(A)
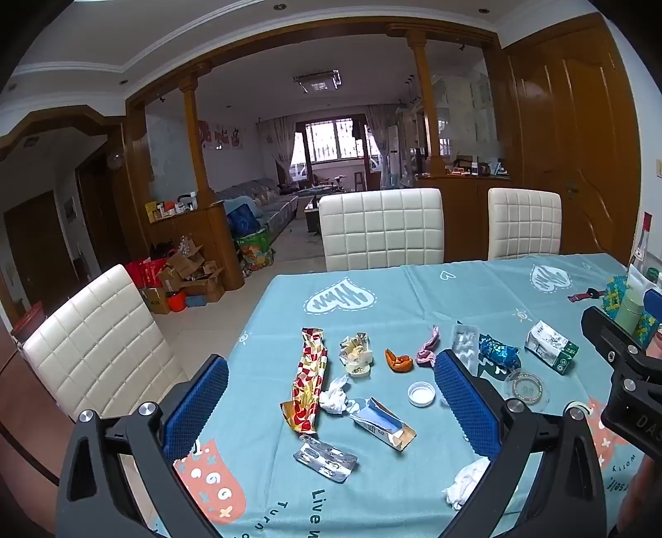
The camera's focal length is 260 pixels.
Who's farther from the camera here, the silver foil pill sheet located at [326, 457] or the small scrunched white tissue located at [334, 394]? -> small scrunched white tissue
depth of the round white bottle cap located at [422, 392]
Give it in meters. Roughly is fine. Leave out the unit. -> 0.33
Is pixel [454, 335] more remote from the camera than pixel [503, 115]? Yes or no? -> No
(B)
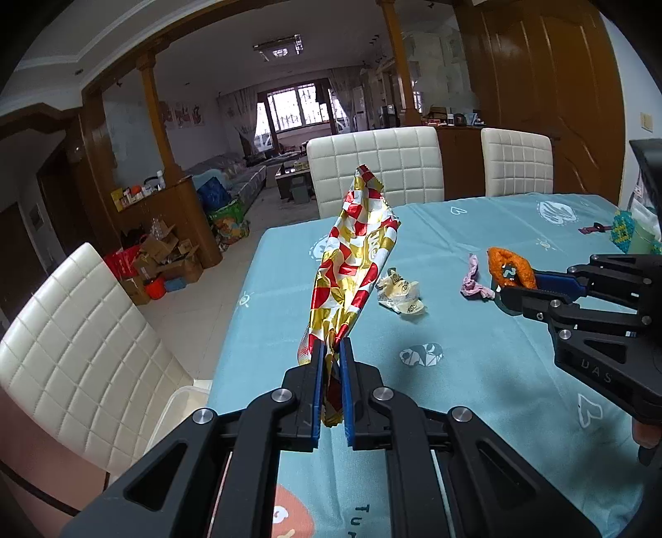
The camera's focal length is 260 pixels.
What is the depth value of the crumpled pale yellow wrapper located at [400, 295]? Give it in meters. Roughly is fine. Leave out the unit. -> 0.33
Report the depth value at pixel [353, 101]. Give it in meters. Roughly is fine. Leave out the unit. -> 4.57
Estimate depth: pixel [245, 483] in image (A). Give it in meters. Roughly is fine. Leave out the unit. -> 0.23
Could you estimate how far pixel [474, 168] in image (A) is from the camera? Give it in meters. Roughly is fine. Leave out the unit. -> 1.84
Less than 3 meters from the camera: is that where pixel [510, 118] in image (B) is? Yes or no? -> Yes
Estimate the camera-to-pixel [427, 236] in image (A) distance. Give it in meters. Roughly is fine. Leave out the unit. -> 0.77
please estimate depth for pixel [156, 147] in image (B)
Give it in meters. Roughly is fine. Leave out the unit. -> 1.73
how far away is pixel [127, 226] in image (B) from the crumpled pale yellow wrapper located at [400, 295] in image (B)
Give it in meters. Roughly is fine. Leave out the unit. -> 2.63
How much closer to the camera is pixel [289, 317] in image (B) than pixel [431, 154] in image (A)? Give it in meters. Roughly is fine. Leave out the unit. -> 1.41
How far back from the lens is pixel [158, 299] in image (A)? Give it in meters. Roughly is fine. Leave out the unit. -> 2.08
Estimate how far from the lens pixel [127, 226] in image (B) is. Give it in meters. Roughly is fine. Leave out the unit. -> 1.85
